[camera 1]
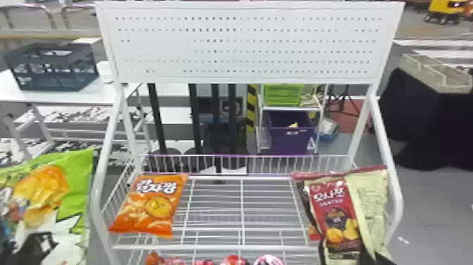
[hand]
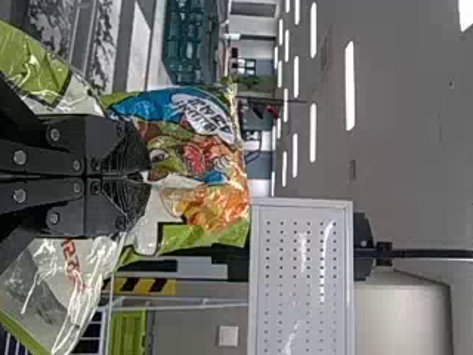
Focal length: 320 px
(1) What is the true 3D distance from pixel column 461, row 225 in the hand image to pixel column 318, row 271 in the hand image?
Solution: 6.5 feet or so.
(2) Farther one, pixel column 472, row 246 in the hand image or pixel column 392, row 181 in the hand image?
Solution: It's pixel column 392, row 181 in the hand image.
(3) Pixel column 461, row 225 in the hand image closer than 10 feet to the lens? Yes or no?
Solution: yes
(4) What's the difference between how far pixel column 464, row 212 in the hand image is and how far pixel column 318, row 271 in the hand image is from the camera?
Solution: Depth difference is 4.6 feet.
